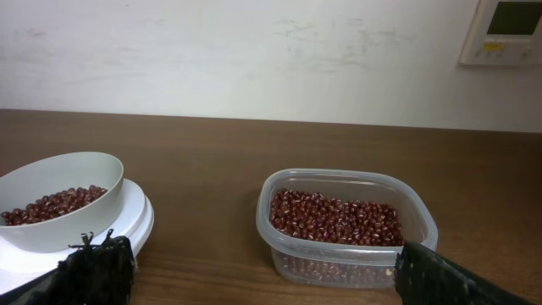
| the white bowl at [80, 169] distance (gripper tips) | 12.6 in. |
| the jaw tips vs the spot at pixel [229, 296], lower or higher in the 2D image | Higher. |
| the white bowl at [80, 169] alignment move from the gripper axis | 8.9 in to the left; 3.2 in down. |
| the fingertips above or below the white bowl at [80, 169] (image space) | Below. |
